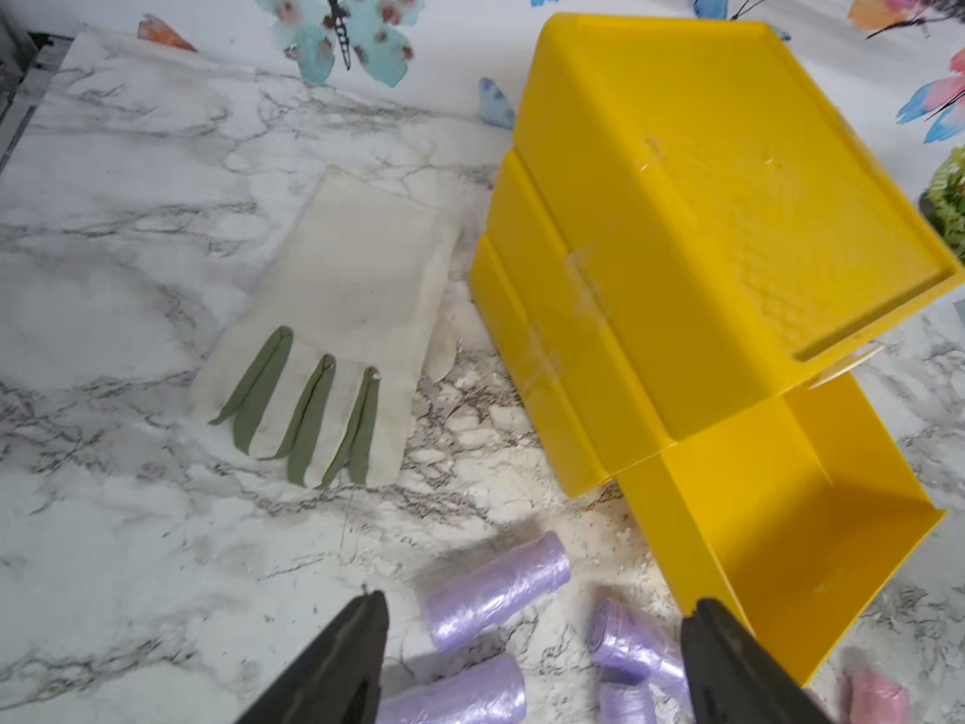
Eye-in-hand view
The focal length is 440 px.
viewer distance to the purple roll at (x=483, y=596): 282 mm
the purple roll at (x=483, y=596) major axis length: 100 mm
